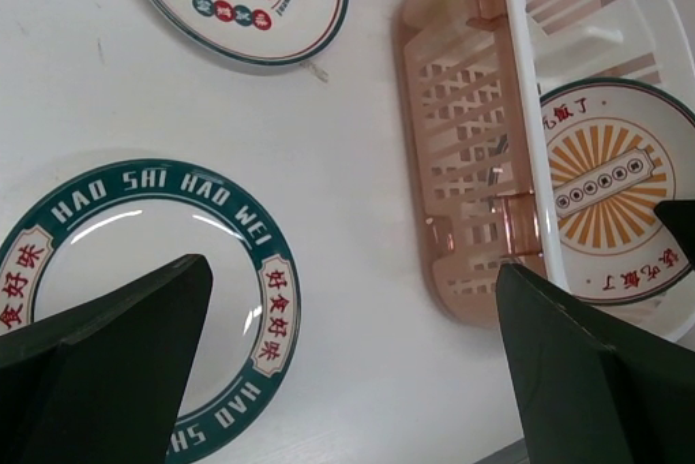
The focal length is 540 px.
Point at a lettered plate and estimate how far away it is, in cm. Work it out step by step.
Pixel: (627, 149)
Edge pixels: (623, 80), (654, 293)
Span in pixels = sqrt((654 - 623)**2 + (293 - 80)**2) = 215 px
Actual span ~ 17.9 cm
Distance from the camera = focal length * actual span / span in pixels = 540 * 17.9 / 215 = 45.0 cm
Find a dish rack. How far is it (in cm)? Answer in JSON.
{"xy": [549, 0], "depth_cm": 60.8}
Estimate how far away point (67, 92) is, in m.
0.348
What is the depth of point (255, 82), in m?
0.436
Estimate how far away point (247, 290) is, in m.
0.398
